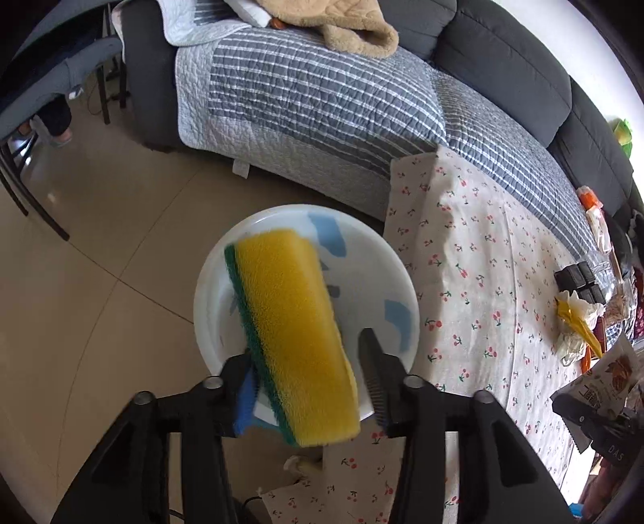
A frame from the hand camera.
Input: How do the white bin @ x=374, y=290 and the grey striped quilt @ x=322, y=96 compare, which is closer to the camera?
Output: The white bin.
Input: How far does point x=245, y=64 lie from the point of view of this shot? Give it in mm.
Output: Roughly 302 millimeters.
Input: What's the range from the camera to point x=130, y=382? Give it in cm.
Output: Roughly 34.3 centimeters.
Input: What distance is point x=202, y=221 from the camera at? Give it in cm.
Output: Roughly 51.9 centimeters.
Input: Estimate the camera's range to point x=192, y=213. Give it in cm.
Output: Roughly 52.1 centimeters.
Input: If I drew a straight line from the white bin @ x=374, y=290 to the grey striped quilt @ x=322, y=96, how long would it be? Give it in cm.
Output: Roughly 31.7 centimeters.
